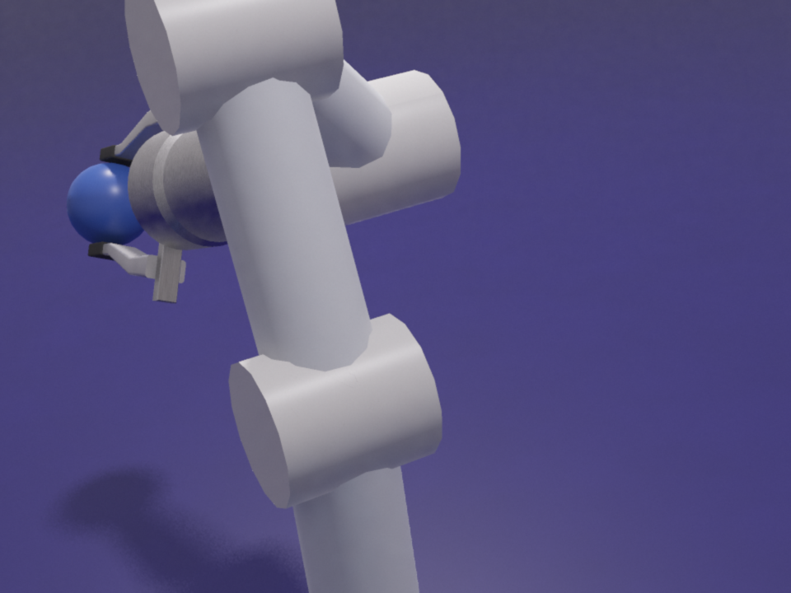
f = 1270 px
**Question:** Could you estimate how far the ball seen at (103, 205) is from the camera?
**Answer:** 759 millimetres.

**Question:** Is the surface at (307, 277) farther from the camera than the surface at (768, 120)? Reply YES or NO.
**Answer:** NO.

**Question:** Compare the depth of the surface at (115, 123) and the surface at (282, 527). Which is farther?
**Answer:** The surface at (115, 123).

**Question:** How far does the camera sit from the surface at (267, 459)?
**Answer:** 484 millimetres.

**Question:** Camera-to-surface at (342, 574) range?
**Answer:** 502 millimetres.

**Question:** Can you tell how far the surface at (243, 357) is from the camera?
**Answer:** 938 millimetres.

